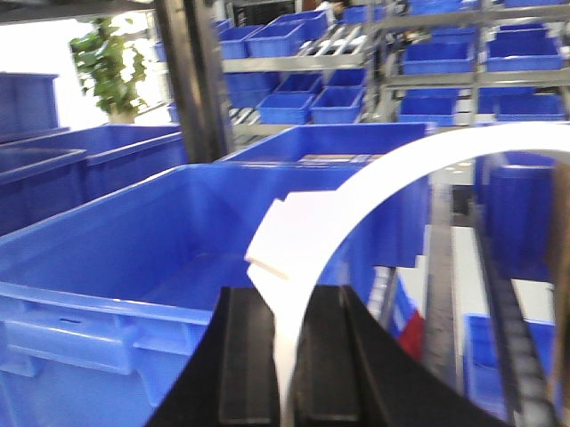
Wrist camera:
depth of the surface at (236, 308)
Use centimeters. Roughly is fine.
Approximately 10 cm.
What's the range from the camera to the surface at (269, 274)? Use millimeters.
109 mm or so.
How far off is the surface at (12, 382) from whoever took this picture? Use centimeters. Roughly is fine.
The camera is 37 cm from the surface at (12, 382).
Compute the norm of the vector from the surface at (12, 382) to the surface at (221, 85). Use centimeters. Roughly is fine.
Best guess: 77 cm.
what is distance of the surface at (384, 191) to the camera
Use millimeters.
Depth: 112 mm.
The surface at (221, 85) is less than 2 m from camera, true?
yes
